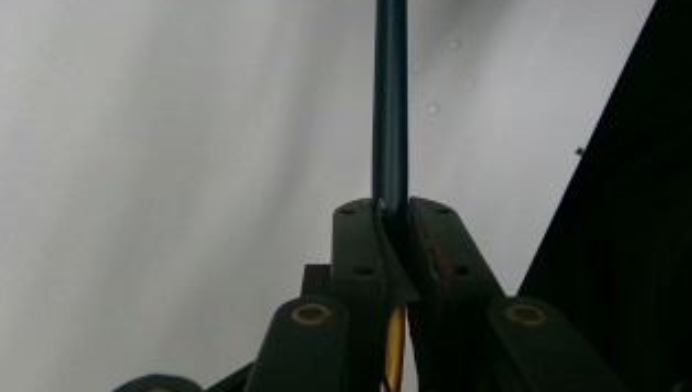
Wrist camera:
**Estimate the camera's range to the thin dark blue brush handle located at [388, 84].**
9.1 cm

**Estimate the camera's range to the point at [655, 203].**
25.4 cm

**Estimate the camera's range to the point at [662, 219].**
25.3 cm

